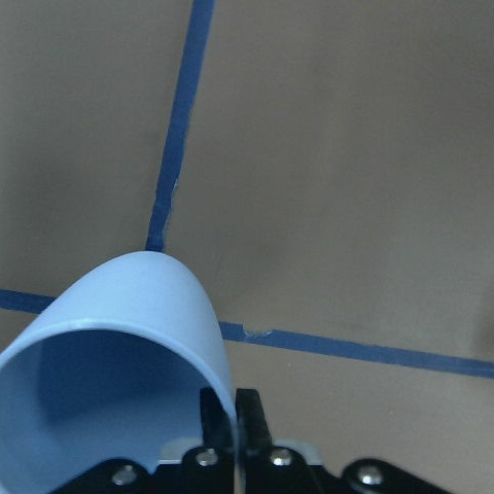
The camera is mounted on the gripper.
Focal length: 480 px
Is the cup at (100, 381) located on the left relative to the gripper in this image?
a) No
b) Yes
b
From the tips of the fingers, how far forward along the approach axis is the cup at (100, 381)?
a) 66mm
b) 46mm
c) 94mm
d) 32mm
b
